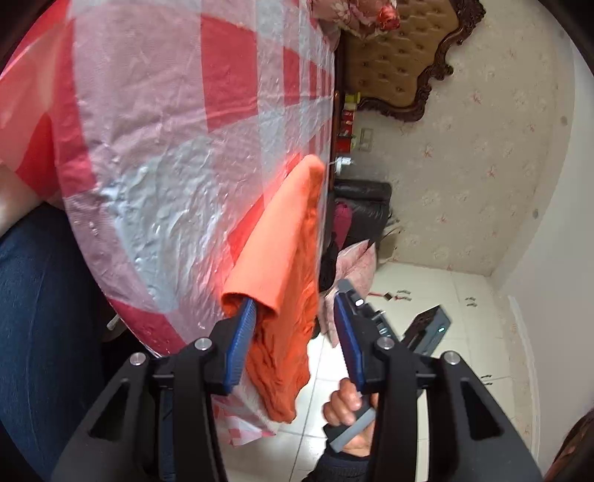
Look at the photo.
Now find how far the spot at pixel 287,61 is from the spot at pixel 206,276.
A. 18.6 centimetres
B. 10.9 centimetres
C. 6.4 centimetres
A. 18.6 centimetres
Now find how far the spot at pixel 273,186 is from the spot at pixel 454,182.
A. 93.1 centimetres
B. 186.6 centimetres
B. 186.6 centimetres
Now find how far the spot at pixel 309,347 is from the spot at pixel 407,226.
A. 222.5 centimetres
B. 128.8 centimetres
B. 128.8 centimetres
